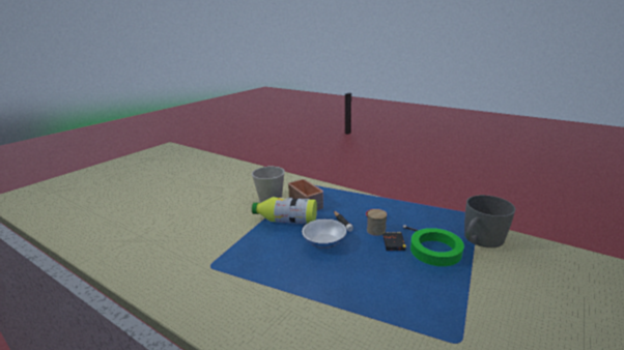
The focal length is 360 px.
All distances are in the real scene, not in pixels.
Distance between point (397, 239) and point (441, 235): 9.7 centimetres
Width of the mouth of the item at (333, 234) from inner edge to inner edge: 9.1 centimetres
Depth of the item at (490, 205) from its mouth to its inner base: 8.0 centimetres
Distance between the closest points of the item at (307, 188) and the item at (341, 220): 4.0 centimetres
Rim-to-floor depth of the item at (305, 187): 4.4 centimetres
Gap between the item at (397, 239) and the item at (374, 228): 0.7 centimetres
